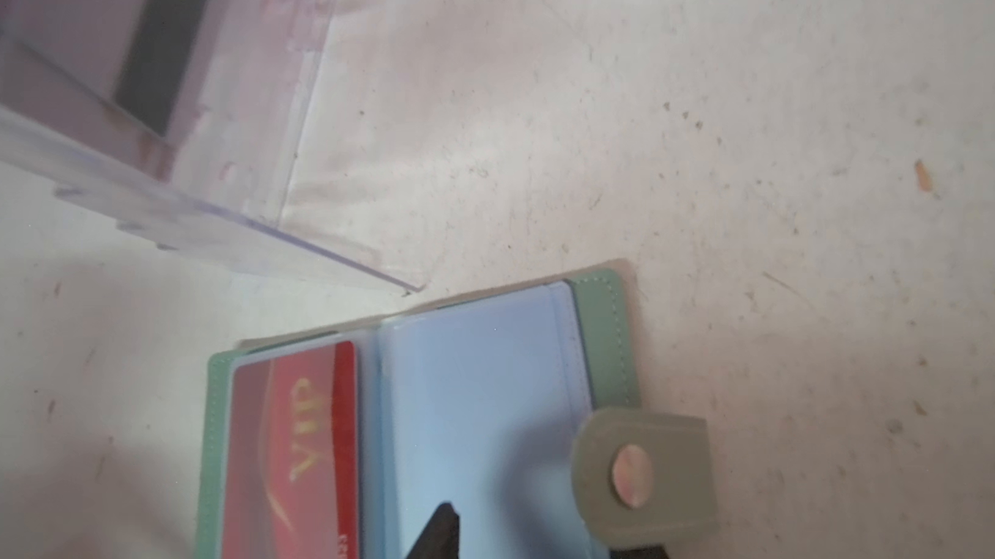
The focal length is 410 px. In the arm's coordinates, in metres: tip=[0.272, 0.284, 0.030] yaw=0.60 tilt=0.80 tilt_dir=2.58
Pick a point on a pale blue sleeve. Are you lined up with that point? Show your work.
Pale blue sleeve: at (487, 409)
Spot straight below the gripper: (549, 508)
Gap right in the image ≈ -0.018 m
Gap up in the image ≈ 0.025 m
Image right, in the arm's axes = (cos(yaw), sin(yaw)) = (cos(0.60), sin(0.60)) = (0.825, 0.565)
Image up, in the arm's axes = (-sin(yaw), cos(yaw)) = (-0.565, 0.825)
Move = gap right × image right + gap up × image up = -0.018 × (0.825, 0.565) + 0.025 × (-0.565, 0.825) = (-0.029, 0.010) m
Goal = tip + move = (0.272, 0.284) + (-0.029, 0.010) = (0.243, 0.294) m
Distance to move = √((-0.029)² + 0.010²) = 0.031 m
Lined up (within 0.02 m)? 0.031 ≥ 0.02, so no
